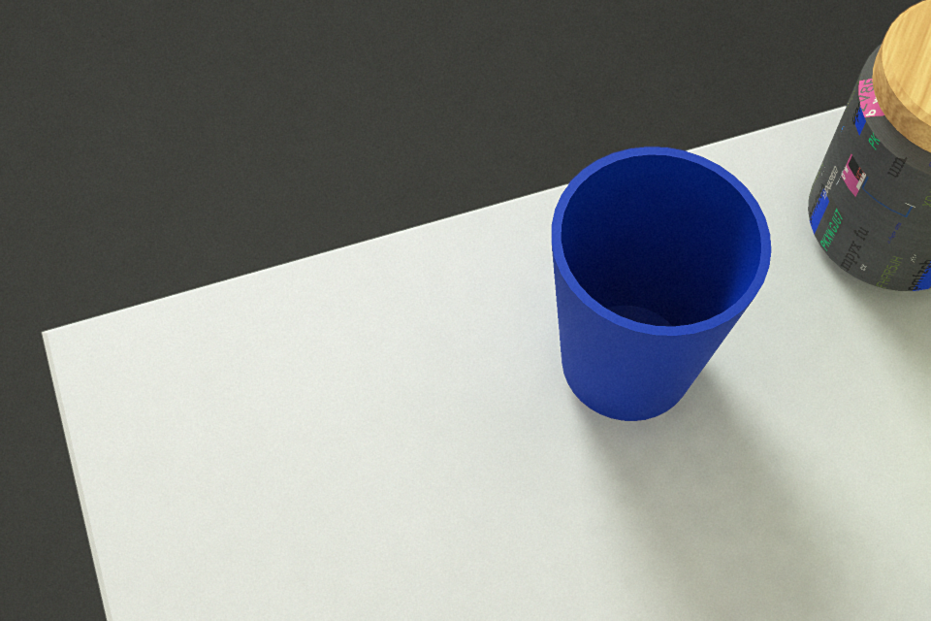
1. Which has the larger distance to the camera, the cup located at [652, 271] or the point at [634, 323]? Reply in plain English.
Looking at the cup located at [652, 271] and the point at [634, 323], the one further back is the cup located at [652, 271].
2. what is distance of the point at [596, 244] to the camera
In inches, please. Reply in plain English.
From the lens, the point at [596, 244] is about 18.1 in away.
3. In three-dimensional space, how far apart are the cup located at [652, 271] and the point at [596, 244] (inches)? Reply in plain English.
The cup located at [652, 271] and the point at [596, 244] sit about 1.1 in from each other.
